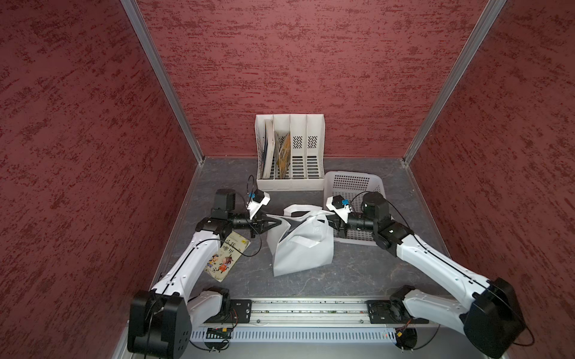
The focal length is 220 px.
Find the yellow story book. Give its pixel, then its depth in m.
(283, 143), 0.970 m
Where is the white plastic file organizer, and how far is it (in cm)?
(290, 148), 103.8 cm
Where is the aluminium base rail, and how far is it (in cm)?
(285, 313), 76.6 cm
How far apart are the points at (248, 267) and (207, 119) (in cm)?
72.3
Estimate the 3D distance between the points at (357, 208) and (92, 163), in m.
0.766
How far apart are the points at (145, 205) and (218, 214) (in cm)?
38.0
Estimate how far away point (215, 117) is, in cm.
106.8
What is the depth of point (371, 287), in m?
0.811
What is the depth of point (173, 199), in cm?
100.8
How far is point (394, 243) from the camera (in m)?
0.561
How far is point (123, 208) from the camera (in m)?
0.712
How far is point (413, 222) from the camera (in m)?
0.991
